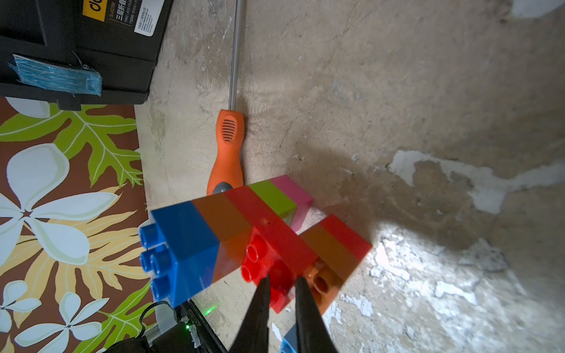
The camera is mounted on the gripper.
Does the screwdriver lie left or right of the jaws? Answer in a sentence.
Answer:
Relative to the end effector, the screwdriver falls on the left.
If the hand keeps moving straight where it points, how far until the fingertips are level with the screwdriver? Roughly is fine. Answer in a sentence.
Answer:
To be level with the screwdriver, the gripper must still advance 10 centimetres.
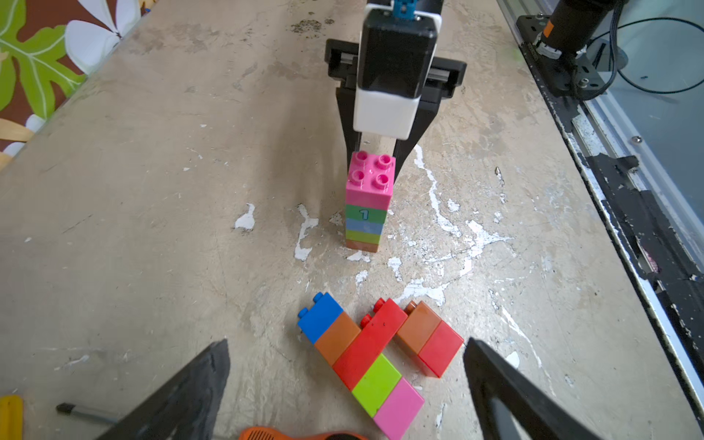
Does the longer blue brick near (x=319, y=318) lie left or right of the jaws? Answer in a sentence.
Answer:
Relative to the end effector, the longer blue brick near (x=319, y=318) falls on the left.
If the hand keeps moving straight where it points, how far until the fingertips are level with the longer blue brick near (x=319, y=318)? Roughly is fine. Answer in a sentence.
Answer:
To be level with the longer blue brick near (x=319, y=318), the gripper must still advance 7 centimetres.
